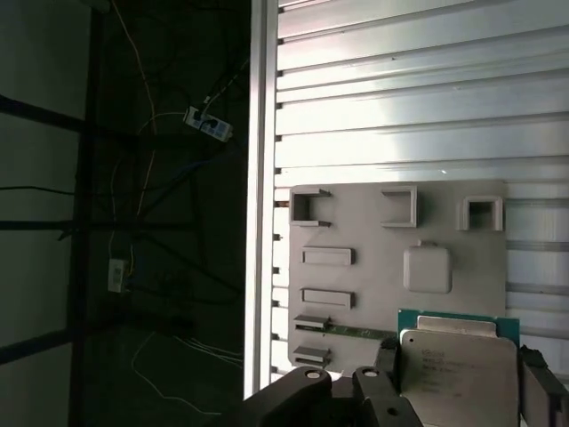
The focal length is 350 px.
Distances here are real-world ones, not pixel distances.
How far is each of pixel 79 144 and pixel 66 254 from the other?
0.473m

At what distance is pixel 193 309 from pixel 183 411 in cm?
42.5

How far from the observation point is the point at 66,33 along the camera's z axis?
4.645 ft

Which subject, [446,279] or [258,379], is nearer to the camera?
[446,279]

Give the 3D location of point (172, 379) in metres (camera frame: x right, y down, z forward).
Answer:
(-0.449, 0.650, 1.430)

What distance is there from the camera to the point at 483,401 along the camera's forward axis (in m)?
0.136

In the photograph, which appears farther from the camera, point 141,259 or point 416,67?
point 141,259

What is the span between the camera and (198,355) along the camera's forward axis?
4.501ft

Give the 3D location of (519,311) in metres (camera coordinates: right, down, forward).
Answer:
(0.199, 0.077, 0.294)

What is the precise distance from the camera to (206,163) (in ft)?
4.410

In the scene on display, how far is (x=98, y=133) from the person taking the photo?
5.155 feet

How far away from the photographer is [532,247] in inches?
11.52

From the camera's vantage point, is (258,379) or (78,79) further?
(78,79)

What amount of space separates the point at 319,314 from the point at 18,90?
4.863 ft

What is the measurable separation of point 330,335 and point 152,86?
4.764 feet

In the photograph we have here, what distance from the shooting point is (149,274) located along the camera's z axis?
57.83 inches

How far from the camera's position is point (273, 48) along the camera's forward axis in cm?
37.0

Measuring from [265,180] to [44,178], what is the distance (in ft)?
4.475

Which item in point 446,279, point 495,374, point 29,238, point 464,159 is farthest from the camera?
point 29,238

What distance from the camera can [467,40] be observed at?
0.309 metres

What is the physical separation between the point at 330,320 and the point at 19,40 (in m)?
1.558

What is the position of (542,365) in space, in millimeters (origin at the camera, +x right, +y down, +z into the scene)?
(97, 54, 130)

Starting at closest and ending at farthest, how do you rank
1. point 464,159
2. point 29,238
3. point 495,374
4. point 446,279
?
point 495,374
point 446,279
point 464,159
point 29,238
